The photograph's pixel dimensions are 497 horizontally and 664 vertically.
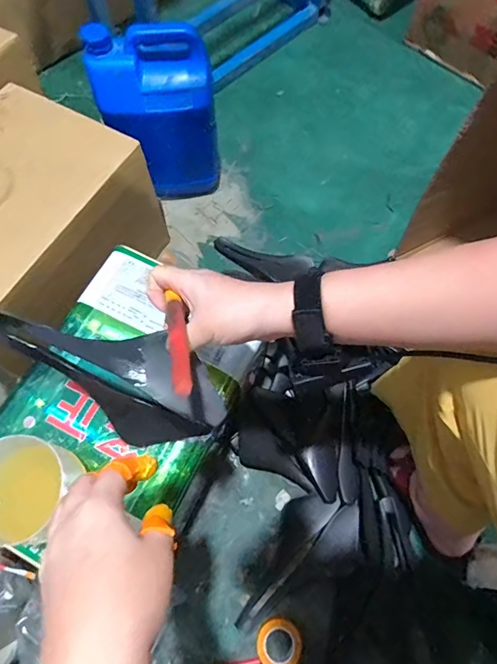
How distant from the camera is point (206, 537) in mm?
634

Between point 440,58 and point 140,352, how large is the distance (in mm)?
1083

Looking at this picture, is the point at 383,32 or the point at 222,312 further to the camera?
the point at 383,32

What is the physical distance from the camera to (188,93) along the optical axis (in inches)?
25.79

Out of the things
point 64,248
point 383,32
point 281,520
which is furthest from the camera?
point 383,32

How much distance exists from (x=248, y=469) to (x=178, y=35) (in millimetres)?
657

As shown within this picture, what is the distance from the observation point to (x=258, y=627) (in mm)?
591

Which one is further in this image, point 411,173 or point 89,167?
point 411,173

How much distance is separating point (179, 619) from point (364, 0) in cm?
139.2

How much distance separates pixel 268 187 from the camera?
2.825 ft

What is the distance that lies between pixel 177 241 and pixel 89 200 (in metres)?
0.252

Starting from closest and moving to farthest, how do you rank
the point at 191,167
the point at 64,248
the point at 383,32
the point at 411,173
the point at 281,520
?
the point at 64,248 → the point at 281,520 → the point at 191,167 → the point at 411,173 → the point at 383,32

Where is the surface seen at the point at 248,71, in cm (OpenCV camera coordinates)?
(0.1, -58.6, 93.7)

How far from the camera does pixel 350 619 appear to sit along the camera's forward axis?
0.593 meters

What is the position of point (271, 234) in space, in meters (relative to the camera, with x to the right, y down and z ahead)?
(0.045, -0.190, 0.812)

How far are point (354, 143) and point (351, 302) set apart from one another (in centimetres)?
74.0

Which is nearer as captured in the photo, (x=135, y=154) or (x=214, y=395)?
(x=214, y=395)

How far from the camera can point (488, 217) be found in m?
0.621

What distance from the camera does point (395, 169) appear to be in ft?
2.969

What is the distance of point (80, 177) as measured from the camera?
1.882 feet

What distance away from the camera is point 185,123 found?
690 mm

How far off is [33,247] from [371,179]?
2.250ft

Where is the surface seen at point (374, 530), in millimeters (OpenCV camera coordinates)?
(185, 290, 611)
